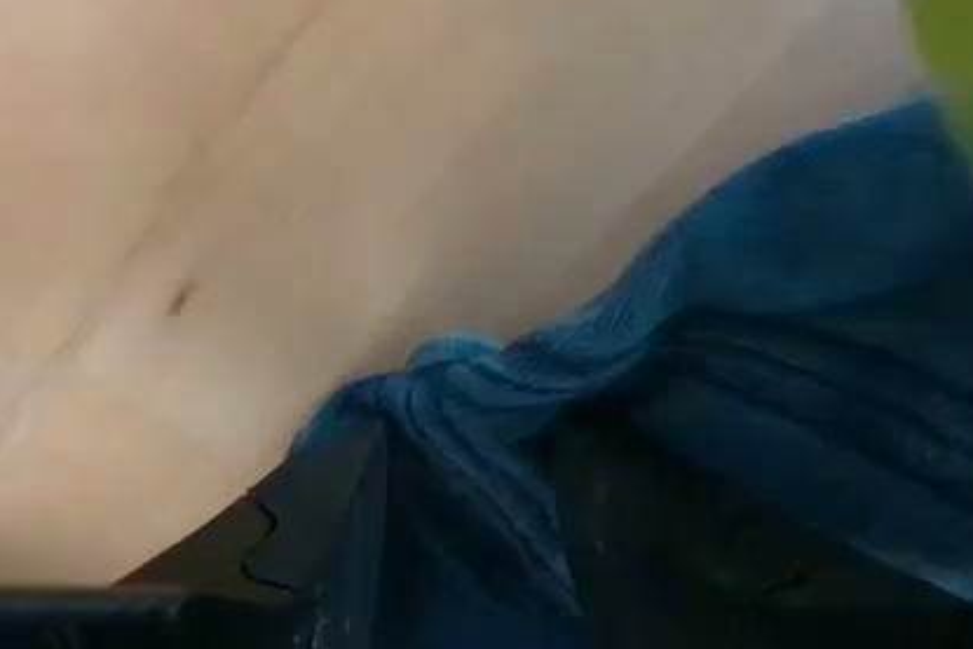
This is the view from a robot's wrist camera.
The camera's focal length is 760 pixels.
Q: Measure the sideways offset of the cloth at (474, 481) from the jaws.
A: Probably 0.3 cm to the right.
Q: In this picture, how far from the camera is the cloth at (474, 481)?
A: The depth is 10.3 cm.
